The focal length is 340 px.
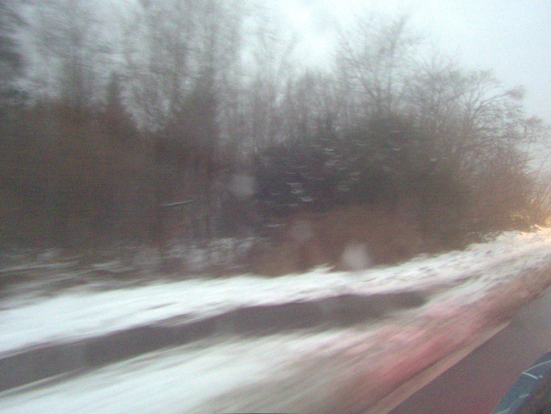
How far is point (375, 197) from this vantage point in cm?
1180

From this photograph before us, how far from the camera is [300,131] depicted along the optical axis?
13.5 metres

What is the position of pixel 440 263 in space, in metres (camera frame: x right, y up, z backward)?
(4.01, -1.32, -8.54)

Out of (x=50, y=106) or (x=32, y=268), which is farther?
(x=50, y=106)

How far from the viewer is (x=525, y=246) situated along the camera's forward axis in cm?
1268

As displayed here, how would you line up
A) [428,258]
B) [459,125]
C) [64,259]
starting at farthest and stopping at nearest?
[459,125] > [428,258] > [64,259]

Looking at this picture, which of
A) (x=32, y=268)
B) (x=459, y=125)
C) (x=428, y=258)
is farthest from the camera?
(x=459, y=125)

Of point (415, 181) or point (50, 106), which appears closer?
point (50, 106)

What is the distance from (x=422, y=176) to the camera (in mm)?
11962

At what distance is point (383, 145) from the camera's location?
12502 millimetres

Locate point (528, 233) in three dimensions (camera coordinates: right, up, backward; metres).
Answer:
(13.34, -1.33, -18.70)

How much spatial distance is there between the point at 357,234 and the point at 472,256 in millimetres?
3543

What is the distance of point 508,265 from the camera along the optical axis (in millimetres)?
8624

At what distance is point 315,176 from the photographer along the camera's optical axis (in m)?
10.7

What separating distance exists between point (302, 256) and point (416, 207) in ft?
18.0

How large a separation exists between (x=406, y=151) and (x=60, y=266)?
10.5 metres

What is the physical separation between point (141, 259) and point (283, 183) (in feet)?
18.0

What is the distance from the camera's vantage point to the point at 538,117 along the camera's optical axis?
28.2 meters

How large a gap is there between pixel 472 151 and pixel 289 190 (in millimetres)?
8799

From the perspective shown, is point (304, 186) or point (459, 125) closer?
point (304, 186)

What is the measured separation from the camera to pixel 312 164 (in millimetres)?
10964

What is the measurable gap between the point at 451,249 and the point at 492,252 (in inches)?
44.2

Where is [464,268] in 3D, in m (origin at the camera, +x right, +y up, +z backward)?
(4.31, -1.35, -8.04)
